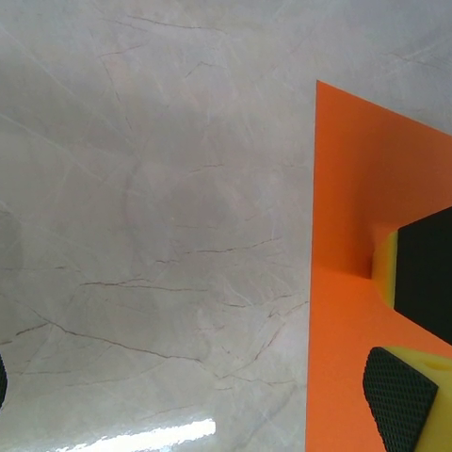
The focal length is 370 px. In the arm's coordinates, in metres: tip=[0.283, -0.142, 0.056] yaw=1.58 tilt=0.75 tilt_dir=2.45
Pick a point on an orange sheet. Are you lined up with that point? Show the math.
Orange sheet: at (389, 169)
Going straight down, the gripper lands at: (122, 339)
Offset right in the image ≈ 0.158 m
Offset up in the image ≈ 0.077 m
Image right, in the arm's axes = (cos(yaw), sin(yaw)) = (cos(1.58), sin(1.58)) = (-0.009, 1.000)
Image up, in the arm's axes = (-sin(yaw), cos(yaw)) = (-1.000, -0.009)
Move = offset right × image right + offset up × image up = 0.158 × (-0.009, 1.000) + 0.077 × (-1.000, -0.009) = (-0.078, 0.157) m
Target = tip + move = (0.283, -0.142) + (-0.078, 0.157) = (0.205, 0.015) m
Distance to move = √((-0.078)² + 0.157²) = 0.175 m
Lined up (within 0.02 m)? 0.175 ≥ 0.02, so no
